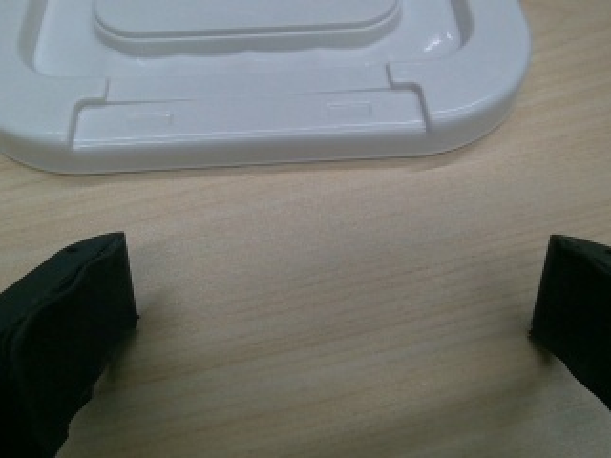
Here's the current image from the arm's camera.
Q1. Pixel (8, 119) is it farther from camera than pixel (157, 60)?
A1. no

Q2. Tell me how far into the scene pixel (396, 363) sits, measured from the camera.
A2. approximately 0.095 m

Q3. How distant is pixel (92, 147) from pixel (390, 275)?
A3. approximately 0.084 m

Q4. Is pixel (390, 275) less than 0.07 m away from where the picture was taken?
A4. no

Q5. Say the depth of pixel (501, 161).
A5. approximately 0.120 m

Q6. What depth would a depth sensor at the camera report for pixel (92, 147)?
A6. approximately 0.108 m

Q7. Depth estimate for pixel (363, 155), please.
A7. approximately 0.118 m

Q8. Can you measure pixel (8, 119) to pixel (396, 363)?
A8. approximately 0.117 m

